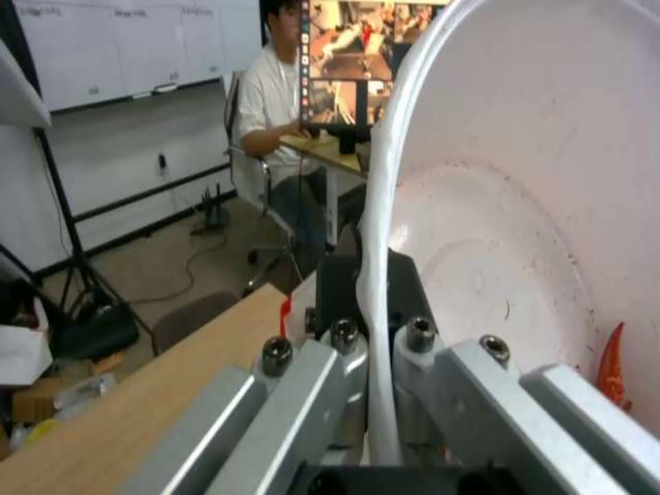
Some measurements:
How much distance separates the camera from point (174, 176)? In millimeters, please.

2782 millimeters

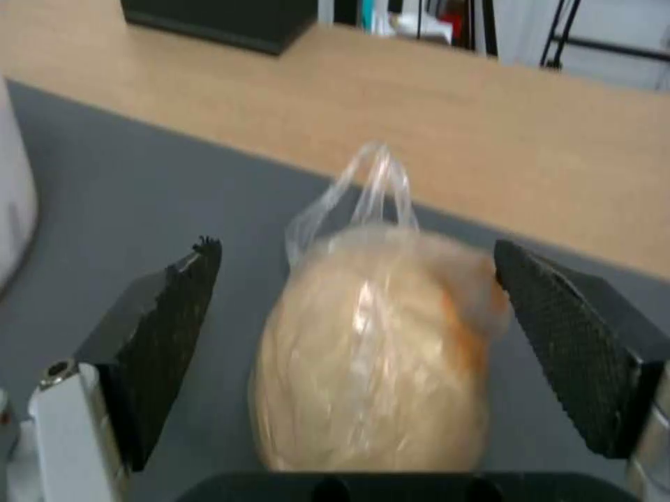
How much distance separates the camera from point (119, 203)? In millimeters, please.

211 millimeters

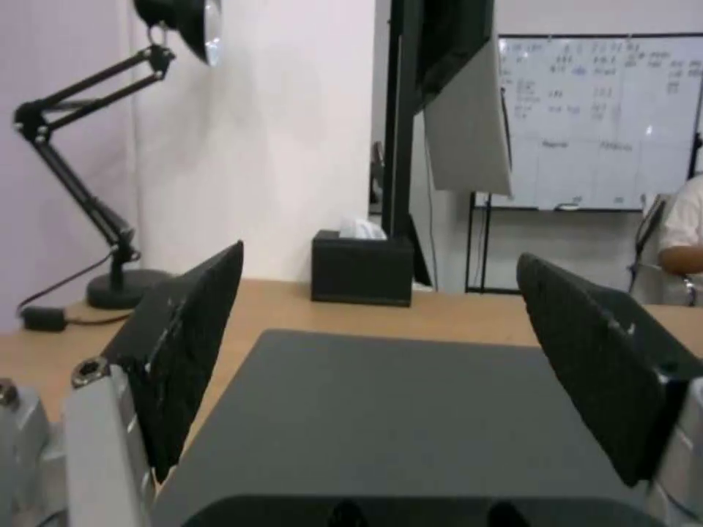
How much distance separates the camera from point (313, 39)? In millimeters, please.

767 millimeters

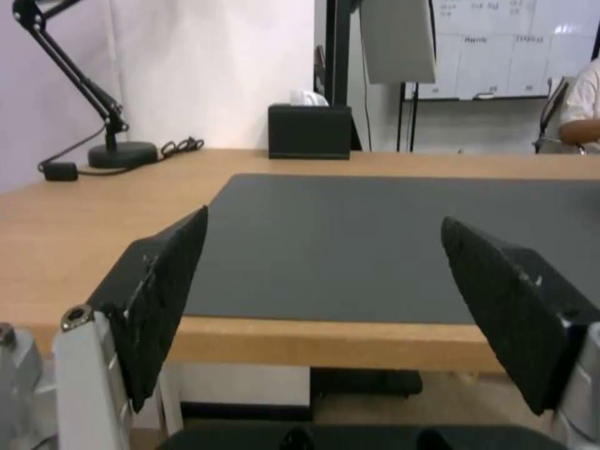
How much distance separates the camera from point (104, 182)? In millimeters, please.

572 millimeters

